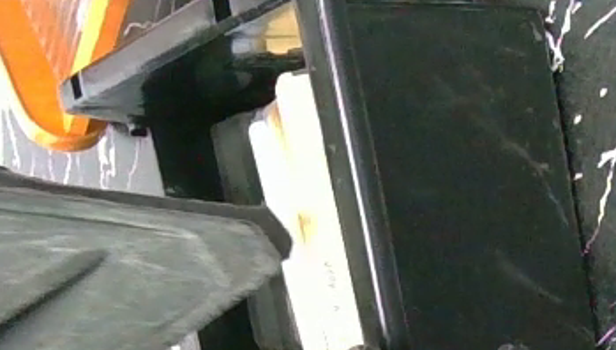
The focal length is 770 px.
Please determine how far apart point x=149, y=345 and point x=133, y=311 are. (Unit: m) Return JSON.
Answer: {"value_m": 0.008}
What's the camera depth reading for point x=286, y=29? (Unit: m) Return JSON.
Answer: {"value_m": 0.177}
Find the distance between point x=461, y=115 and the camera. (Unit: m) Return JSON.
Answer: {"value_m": 0.174}
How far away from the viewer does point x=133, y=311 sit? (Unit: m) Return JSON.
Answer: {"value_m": 0.172}
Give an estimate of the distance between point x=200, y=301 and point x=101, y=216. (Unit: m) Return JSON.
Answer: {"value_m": 0.027}
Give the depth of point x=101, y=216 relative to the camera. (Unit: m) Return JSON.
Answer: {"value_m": 0.172}
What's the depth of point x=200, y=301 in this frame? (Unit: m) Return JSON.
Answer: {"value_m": 0.173}
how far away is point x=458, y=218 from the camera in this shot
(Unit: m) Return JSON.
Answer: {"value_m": 0.169}
